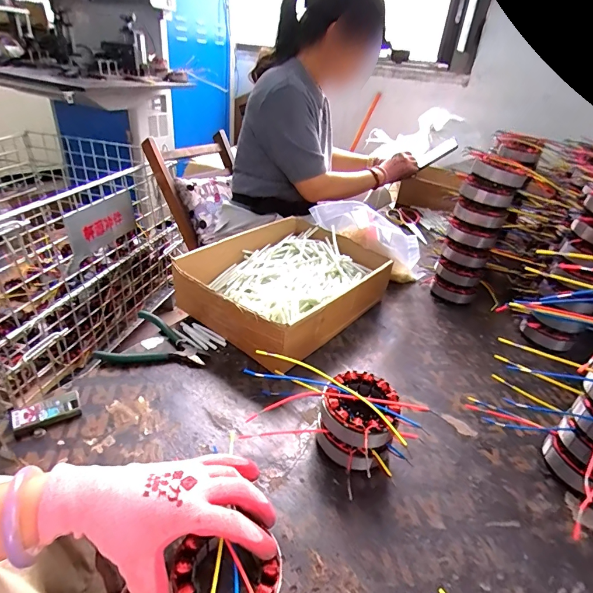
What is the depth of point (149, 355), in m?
0.547
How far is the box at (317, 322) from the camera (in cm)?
67.9
